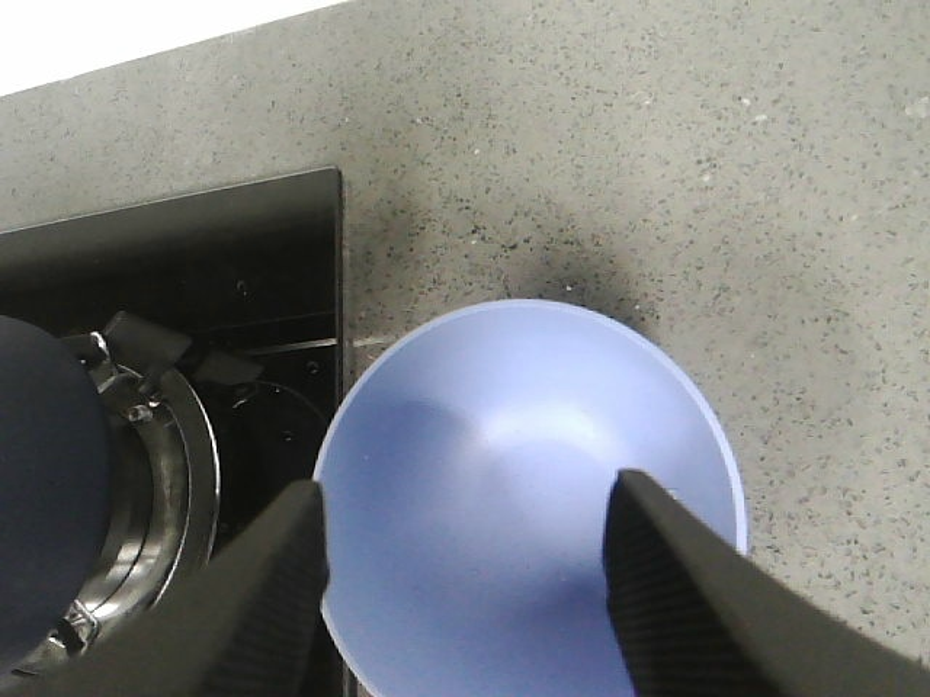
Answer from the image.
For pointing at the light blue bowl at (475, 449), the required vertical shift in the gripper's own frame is down.
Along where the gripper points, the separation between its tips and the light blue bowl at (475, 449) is 6.8 inches.
